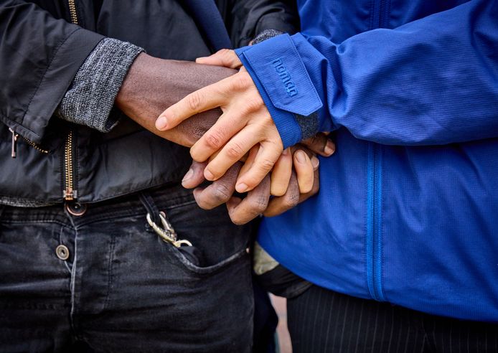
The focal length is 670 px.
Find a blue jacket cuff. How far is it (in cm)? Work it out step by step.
Location: (281, 85)
Endpoints: (264, 41), (303, 136)
Apparent span = √((303 − 264)² + (136 − 41)²) = 103 px
Real span ≈ 11.1 cm
Depth = focal length × real span / apparent span = 670 × 11.1 / 103 = 72.2 cm
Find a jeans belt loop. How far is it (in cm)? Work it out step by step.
Location: (150, 206)
Endpoints: (142, 191), (159, 223)
Apparent span = √((159 − 142)² + (223 − 191)²) = 36 px
Real span ≈ 4.4 cm
Depth = focal length × real span / apparent span = 670 × 4.4 / 36 = 81.9 cm
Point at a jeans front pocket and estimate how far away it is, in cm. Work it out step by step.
Location: (207, 237)
Endpoints: (167, 219), (247, 253)
Apparent span = √((247 − 167)² + (253 − 219)²) = 87 px
Real span ≈ 11.1 cm
Depth = focal length × real span / apparent span = 670 × 11.1 / 87 = 85.5 cm
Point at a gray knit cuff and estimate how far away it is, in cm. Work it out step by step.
Location: (98, 85)
Endpoints: (78, 123), (122, 41)
Apparent span = √((122 − 78)² + (123 − 41)²) = 93 px
Real span ≈ 10.1 cm
Depth = focal length × real span / apparent span = 670 × 10.1 / 93 = 72.8 cm
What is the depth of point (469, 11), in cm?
68.2
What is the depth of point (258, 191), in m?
0.77
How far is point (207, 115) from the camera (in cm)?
74.6
